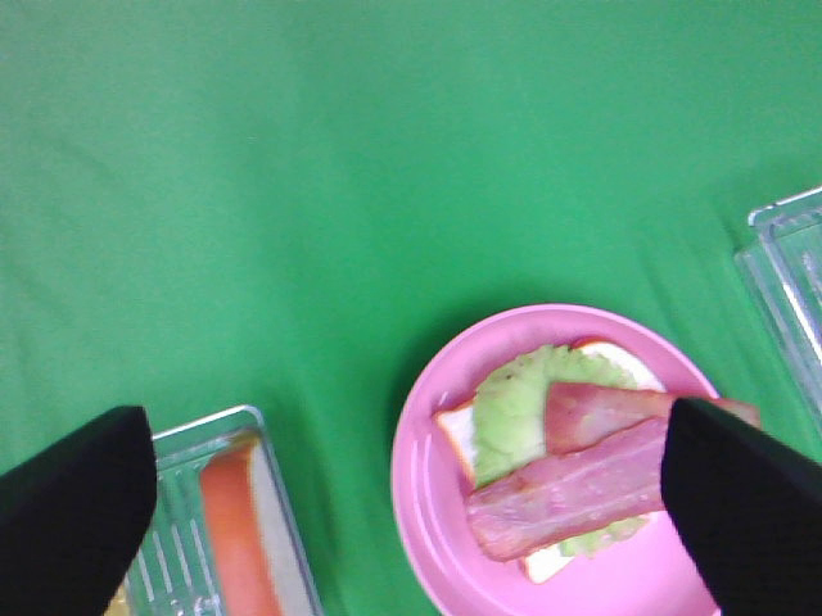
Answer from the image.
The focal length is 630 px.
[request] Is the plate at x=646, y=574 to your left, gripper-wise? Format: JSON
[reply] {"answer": false}
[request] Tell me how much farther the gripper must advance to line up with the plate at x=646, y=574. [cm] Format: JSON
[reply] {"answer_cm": 19.0}
